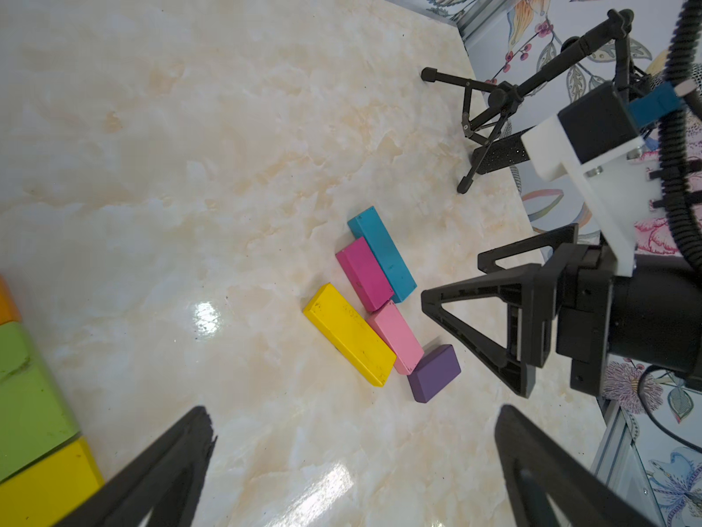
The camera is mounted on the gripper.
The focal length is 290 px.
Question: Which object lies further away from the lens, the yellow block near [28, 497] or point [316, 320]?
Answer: Point [316, 320].

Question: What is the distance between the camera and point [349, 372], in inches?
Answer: 10.0 in.

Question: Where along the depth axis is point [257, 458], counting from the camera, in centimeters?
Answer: 20.3 cm.

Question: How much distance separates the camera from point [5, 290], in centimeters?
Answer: 15.1 cm.

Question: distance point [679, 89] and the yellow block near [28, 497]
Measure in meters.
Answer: 0.339 m.

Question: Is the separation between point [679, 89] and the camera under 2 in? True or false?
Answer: False.

